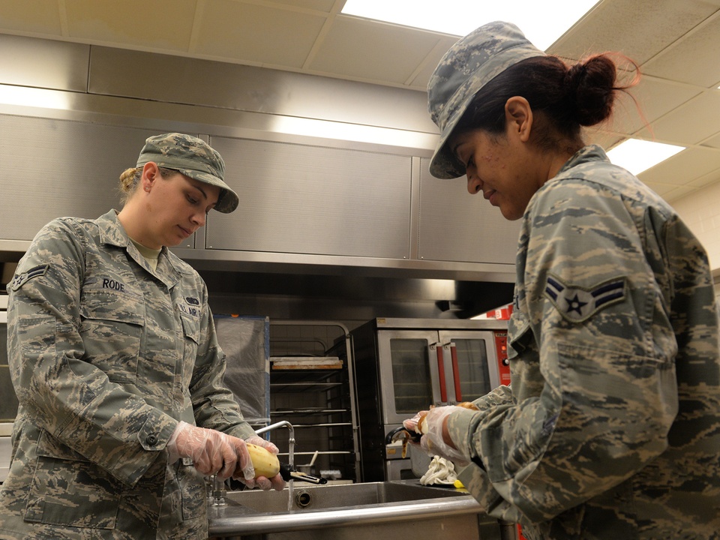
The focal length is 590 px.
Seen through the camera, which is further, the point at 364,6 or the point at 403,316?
the point at 403,316

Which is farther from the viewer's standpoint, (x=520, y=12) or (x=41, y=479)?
(x=520, y=12)

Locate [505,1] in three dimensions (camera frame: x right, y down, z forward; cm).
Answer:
(69, -127, 279)

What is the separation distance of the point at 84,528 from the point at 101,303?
520 mm

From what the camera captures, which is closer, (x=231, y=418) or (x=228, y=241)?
(x=231, y=418)

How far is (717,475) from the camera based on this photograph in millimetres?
751

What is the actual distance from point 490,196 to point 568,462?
1.81ft

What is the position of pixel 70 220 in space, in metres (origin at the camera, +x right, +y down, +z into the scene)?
(-0.77, -0.13, 1.58)

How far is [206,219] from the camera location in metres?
2.75

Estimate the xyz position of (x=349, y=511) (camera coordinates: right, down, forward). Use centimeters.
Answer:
(-3, 74, 180)

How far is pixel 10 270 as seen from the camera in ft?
9.53

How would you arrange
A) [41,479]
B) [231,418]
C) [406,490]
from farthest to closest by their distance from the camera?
[406,490] > [231,418] > [41,479]

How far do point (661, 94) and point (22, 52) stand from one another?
3.66m

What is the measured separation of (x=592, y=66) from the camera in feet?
3.27

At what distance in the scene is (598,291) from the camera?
28.1 inches

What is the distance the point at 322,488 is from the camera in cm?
263

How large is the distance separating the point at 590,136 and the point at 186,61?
2.49 m

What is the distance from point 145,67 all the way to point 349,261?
1.41 metres

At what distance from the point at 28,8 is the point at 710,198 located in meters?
5.51

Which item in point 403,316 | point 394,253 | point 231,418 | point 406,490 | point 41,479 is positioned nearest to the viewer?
point 41,479

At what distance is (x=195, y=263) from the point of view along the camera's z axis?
279cm

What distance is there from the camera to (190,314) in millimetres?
1726

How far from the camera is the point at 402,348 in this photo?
3.26m
